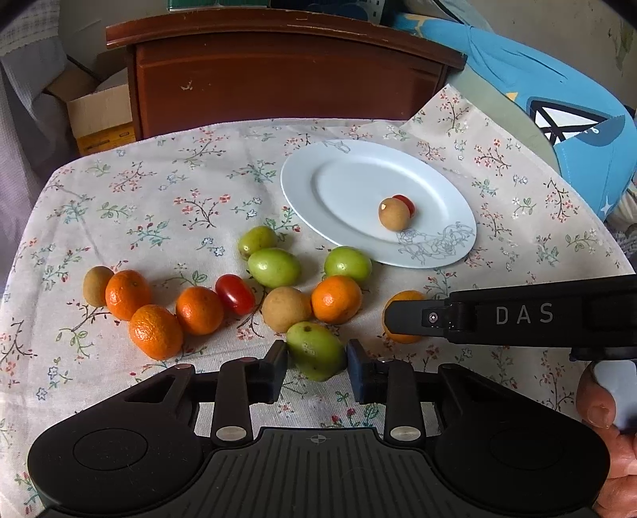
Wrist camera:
### Where along the depth axis is the dark wooden cabinet at pixel x=279, y=80, counting from the camera?
approx. 31.3 cm

### How do the cardboard box at pixel x=99, y=111 and the green fruit at pixel x=316, y=350 compare, which is closer to the camera?
the green fruit

### depth of the tan round fruit at pixel x=394, y=214
approx. 24.3 cm

### Does the white plate at pixel x=338, y=188 lie farther from the camera than the cherry tomato at pixel x=235, y=294? (yes/no)
yes

### Which object has the greater depth, the spot at x=501, y=218 or the spot at x=510, y=282?
the spot at x=501, y=218

### Could you estimate how far the spot at x=352, y=506 is from the camera?
approx. 4.0 cm

